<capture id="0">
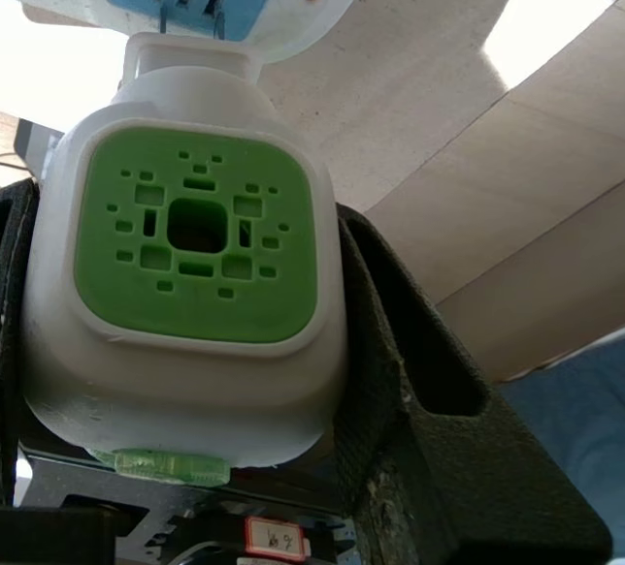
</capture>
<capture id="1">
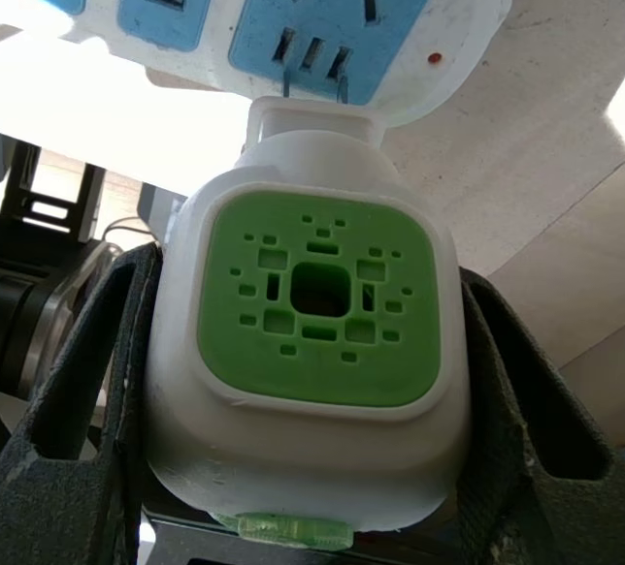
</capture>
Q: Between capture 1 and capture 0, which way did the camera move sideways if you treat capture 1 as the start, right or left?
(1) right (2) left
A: (1) right
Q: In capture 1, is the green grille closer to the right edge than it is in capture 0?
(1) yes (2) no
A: (1) yes
